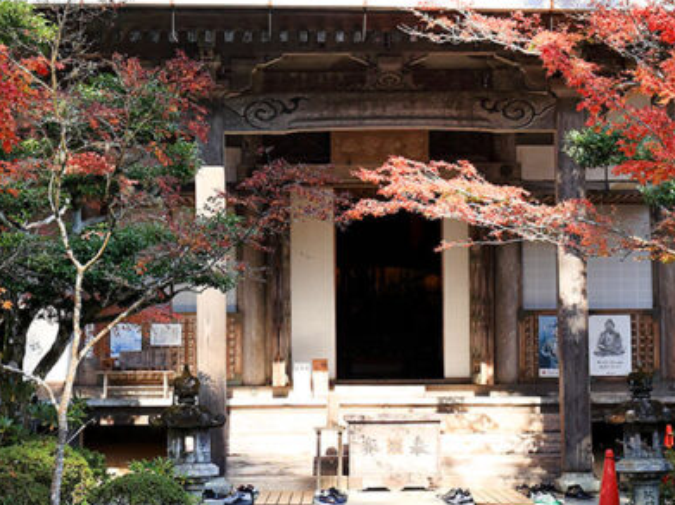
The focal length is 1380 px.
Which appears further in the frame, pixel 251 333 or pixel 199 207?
pixel 251 333

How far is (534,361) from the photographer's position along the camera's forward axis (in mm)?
17033

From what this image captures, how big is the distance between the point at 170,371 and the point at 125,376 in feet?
1.74

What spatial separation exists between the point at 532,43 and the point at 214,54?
320 centimetres

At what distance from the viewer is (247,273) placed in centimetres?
1725

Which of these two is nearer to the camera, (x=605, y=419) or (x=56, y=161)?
(x=56, y=161)

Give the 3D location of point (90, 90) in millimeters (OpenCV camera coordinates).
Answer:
(-2027, -1335, 11334)

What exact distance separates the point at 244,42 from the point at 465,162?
2529 millimetres

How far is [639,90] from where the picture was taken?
41.3 feet

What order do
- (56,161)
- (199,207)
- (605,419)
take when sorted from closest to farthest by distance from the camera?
1. (56,161)
2. (199,207)
3. (605,419)

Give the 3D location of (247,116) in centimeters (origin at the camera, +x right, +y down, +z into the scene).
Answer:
(-92, -140, 1410)

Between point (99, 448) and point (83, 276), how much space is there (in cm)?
584

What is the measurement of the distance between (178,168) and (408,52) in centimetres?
301

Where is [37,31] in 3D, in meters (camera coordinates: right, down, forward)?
(-2.49, -1.83, 11.41)

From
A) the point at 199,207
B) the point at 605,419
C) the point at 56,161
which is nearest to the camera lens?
the point at 56,161

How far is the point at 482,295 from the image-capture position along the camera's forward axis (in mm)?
17859

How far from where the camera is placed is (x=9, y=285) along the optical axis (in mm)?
11915

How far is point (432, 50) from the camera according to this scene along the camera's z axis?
13943 millimetres

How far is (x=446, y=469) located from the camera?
1466cm

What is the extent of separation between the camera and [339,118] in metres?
14.2

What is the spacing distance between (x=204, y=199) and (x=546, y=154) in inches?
219

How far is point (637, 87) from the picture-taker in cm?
1217

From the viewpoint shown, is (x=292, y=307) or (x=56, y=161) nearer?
(x=56, y=161)
